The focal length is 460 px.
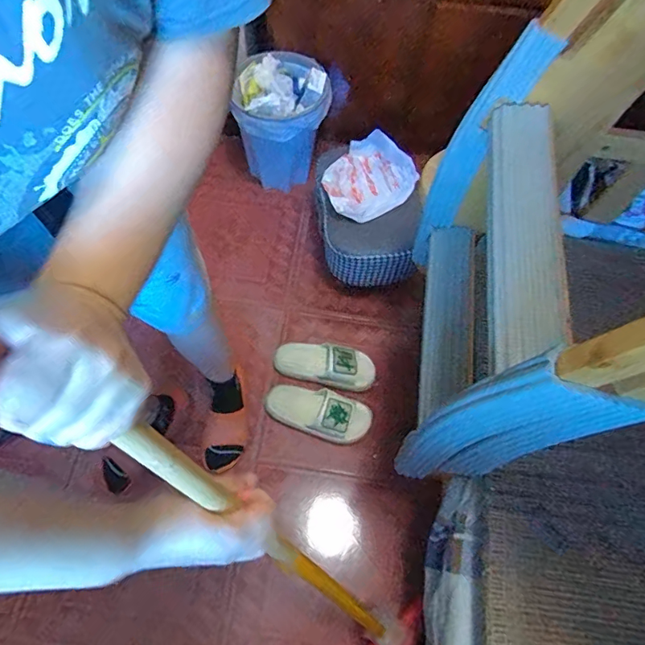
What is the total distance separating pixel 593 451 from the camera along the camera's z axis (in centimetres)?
75.4

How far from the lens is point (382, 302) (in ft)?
4.020

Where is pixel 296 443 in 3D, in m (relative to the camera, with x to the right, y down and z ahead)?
(-0.062, 0.288, 1.100)

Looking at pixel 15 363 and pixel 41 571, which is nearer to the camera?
pixel 15 363

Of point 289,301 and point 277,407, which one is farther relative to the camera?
point 289,301

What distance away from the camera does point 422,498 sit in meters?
0.997

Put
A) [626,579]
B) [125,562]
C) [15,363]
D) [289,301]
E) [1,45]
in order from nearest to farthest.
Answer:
[1,45]
[15,363]
[125,562]
[626,579]
[289,301]

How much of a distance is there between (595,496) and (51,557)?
0.766m

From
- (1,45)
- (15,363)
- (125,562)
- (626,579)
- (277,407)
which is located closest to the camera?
(1,45)

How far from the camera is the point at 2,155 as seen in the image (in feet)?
0.669

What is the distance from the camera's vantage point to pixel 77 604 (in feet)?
2.972

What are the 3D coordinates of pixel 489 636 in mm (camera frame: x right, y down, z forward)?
(225, 424, 624)

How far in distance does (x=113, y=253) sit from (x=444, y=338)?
591 mm

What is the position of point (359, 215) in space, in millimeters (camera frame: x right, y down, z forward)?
(87, -250, 1075)

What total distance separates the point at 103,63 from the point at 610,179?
3.090 feet

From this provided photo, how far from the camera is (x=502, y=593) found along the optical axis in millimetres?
649

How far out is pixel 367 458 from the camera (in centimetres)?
106.9

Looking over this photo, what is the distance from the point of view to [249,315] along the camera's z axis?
3.920 ft

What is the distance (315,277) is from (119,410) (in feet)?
3.434

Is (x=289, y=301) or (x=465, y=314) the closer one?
(x=465, y=314)

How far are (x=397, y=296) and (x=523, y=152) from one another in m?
0.633

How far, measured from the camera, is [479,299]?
0.769m

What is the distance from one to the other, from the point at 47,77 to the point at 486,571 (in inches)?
29.35
